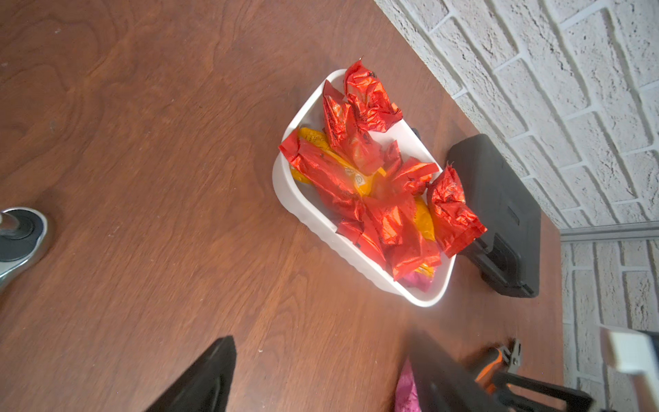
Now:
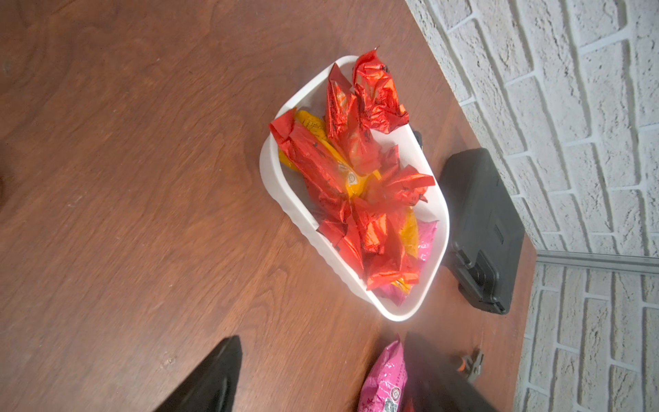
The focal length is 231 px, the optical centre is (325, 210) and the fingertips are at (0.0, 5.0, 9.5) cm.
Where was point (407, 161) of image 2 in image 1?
[408, 154]
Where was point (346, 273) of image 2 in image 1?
[370, 268]
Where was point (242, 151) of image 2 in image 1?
[253, 169]
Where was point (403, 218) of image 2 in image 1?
[414, 206]
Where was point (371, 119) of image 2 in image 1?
[368, 122]
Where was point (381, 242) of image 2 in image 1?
[398, 233]
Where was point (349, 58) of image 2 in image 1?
[339, 72]
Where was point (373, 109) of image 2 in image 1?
[367, 112]
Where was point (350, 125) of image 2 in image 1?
[349, 132]
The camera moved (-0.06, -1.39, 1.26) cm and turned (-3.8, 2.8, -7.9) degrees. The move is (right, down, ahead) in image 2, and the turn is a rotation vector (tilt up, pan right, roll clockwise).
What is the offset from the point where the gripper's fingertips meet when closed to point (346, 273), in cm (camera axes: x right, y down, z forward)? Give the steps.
Match in image 1: (370, 268)
Lens distortion: small
Without the rotation = (370, 268) rotated by (3.8, -2.8, 7.9) degrees = (351, 256)
Shift in y = 256 - 273 = -17 px
Pixels from centre = 256 - 210 = 46 px
Depth = (focal length · move down - pixels from centre · move ahead) / shift = (231 · (-1.39) - 46 · 1.26) / (-17) = (-321.09 - 57.96) / (-17) = -379.05 / (-17) = 22.3 cm
Right of the camera ≈ 2.1 cm
Down from the camera ≈ 5.6 cm
From the fingertips = (right, down, depth) - fingertips = (2.1, 5.6, 22.3) - (0.0, 5.0, 9.5) = (2.1, 0.6, 12.8) cm
Between the fingers? no
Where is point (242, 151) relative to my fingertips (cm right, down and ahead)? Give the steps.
Match in image 1: (253, 169)
Lens distortion: small
Without the rotation = (253, 169) rotated by (3.8, -2.8, 7.9) degrees = (247, 142)
Shift in y = 142 - 151 = -9 px, too small to triangulate
Depth by eye ≈ 22.4 cm
Right of the camera ≈ -8.0 cm
Down from the camera ≈ -5.4 cm
From the fingertips = (right, down, depth) - fingertips = (-8.0, -5.4, 22.4) - (0.0, 5.0, 9.5) = (-8.0, -10.4, 12.9) cm
Between the fingers? no
